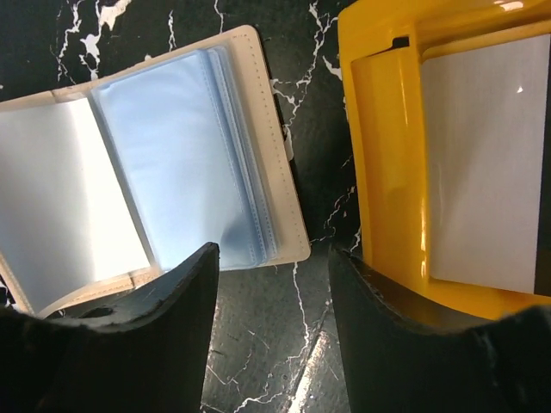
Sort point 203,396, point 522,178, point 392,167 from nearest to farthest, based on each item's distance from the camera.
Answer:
point 392,167, point 522,178, point 203,396

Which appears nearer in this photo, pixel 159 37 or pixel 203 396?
pixel 159 37

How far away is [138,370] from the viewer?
6.3cm

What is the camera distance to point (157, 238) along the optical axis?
0.171m

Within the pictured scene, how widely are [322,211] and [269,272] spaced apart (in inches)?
1.71

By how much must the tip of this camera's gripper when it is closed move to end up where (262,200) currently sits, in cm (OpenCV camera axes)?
(-0.6, -2.4, 0.9)

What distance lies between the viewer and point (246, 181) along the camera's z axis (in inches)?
6.15

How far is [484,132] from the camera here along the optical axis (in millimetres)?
127

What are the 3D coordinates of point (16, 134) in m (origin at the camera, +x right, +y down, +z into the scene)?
(-0.112, -0.032, 0.143)

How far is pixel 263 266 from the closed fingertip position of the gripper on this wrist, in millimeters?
24

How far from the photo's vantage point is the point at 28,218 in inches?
5.87

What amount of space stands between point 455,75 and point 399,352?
10.4 centimetres

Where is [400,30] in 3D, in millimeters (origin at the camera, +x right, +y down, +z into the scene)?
(31, -46, 85)

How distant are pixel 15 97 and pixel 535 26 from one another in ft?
0.763

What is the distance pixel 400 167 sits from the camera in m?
0.100

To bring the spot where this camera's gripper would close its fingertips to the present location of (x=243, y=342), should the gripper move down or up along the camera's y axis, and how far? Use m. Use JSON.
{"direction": "down", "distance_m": 0.056}

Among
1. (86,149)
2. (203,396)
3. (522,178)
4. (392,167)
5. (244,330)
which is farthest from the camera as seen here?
(203,396)

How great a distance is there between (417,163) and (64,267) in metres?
0.164

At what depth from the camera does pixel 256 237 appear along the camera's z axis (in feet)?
0.532

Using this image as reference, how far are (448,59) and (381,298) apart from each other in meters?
0.091

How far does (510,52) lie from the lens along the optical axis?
0.115 meters

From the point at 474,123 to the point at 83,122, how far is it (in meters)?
0.169

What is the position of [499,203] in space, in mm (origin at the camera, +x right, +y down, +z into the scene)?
(88, -3, 134)

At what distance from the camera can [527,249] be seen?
13.5 cm

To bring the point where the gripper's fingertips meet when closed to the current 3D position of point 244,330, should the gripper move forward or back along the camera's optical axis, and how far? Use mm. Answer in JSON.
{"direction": "forward", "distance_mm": 40}

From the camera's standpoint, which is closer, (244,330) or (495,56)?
(495,56)

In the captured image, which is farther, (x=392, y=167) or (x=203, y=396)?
(x=203, y=396)
